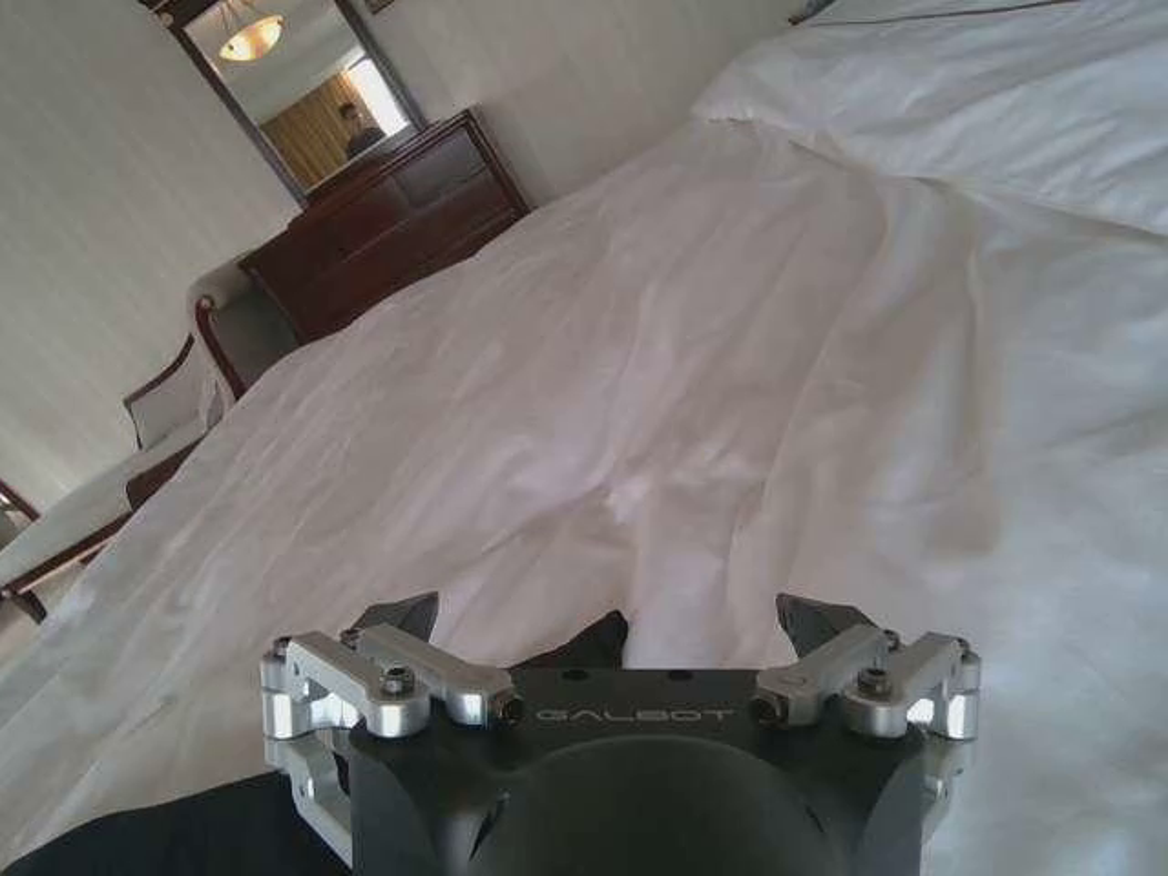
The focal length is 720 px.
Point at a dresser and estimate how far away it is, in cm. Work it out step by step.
Location: (415, 208)
Edge pixels: (264, 293), (500, 160)
Span in the image = sqrt((500 - 264)**2 + (293 - 160)**2) = 271 px
Actual span ~ 115.6 cm
Distance from the camera = focal length * actual span / span in the image = 720 * 115.6 / 271 = 307.1 cm
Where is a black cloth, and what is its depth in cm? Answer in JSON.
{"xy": [241, 829], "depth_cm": 36.1}
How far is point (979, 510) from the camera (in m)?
0.273
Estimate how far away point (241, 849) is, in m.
0.355
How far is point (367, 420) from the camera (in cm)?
86.3
